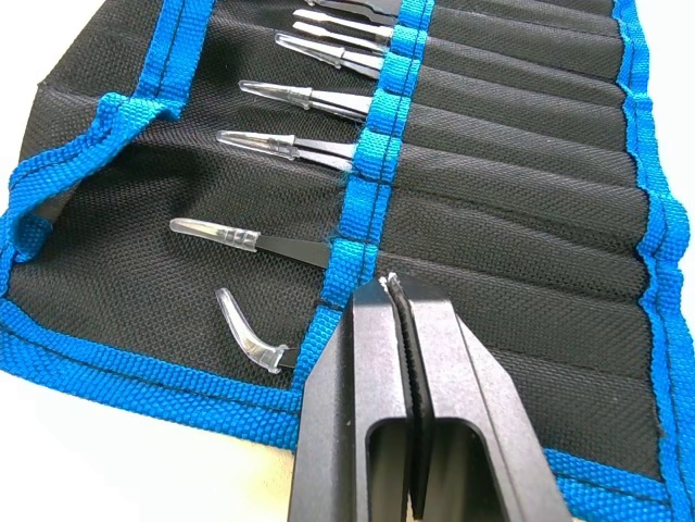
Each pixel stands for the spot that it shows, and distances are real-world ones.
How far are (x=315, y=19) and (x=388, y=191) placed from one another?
0.071m

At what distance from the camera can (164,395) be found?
89mm

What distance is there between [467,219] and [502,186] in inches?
0.61

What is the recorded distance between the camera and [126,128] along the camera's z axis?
10.3 cm

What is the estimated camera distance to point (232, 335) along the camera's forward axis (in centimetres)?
9.4

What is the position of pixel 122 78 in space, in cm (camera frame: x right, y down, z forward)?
(-6.2, -5.0, 11.5)

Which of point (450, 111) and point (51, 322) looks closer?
point (51, 322)

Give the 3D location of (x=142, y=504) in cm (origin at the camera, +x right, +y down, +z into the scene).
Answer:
(-4.0, 4.8, 8.2)

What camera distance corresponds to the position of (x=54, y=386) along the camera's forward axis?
88mm

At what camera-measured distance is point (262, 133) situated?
0.118m

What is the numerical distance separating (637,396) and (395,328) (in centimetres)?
6.3

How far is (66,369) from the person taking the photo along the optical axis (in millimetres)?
90

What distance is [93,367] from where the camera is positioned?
0.090m

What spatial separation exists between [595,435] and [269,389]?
0.069m

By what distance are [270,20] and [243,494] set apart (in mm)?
135

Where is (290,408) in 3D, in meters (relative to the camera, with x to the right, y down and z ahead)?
(-0.012, 0.031, 0.087)

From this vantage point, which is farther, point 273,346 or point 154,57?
point 154,57

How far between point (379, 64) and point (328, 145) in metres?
0.036

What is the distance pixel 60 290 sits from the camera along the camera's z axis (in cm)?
9.5

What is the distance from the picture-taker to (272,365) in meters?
0.091

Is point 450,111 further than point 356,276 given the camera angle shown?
Yes
